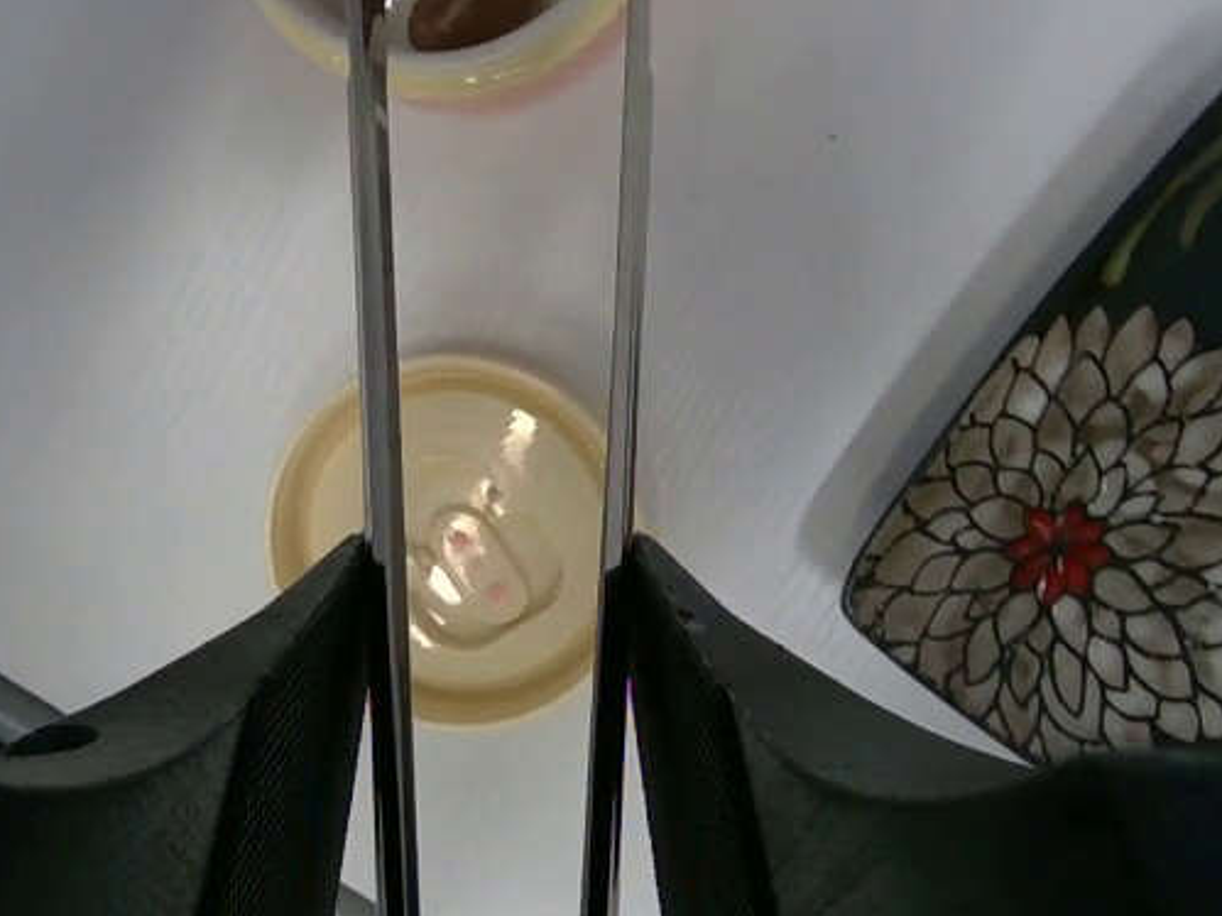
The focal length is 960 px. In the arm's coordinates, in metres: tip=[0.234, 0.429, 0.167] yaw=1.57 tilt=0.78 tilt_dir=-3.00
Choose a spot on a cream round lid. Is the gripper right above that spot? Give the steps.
Cream round lid: at (505, 459)
Spot straight below the gripper: (565, 436)
Gap right in the image ≈ -0.018 m
Gap up in the image ≈ -0.008 m
Image right, in the arm's axes = (cos(yaw), sin(yaw)) = (cos(1.57), sin(1.57)) = (0.001, 1.000)
Image up, in the arm's axes = (-sin(yaw), cos(yaw)) = (-1.000, 0.001)
Move = gap right × image right + gap up × image up = -0.018 × (0.001, 1.000) + (-0.008) × (-1.000, 0.001) = (0.008, -0.018) m
Goal = tip + move = (0.234, 0.429) + (0.008, -0.018) = (0.242, 0.411) m
Distance to move = √(0.008² + (-0.018)²) = 0.01970 m
Lined up (within 0.02 m)? 0.01970 < 0.02, so yes
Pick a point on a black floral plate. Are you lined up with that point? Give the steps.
Black floral plate: at (1083, 569)
Spot straight below the gripper: (565, 436)
Gap right in the image ≈ 0.149 m
Gap up in the image ≈ -0.036 m
Image right, in the arm's axes = (cos(yaw), sin(yaw)) = (cos(1.57), sin(1.57)) = (0.001, 1.000)
Image up, in the arm's axes = (-sin(yaw), cos(yaw)) = (-1.000, 0.001)
Move = gap right × image right + gap up × image up = 0.149 × (0.001, 1.000) + (-0.036) × (-1.000, 0.001) = (0.036, 0.149) m
Goal = tip + move = (0.234, 0.429) + (0.036, 0.149) = (0.270, 0.578) m
Distance to move = √(0.036² + 0.149²) = 0.153 m
Lined up (within 0.02 m)? 0.153 ≥ 0.02, so no
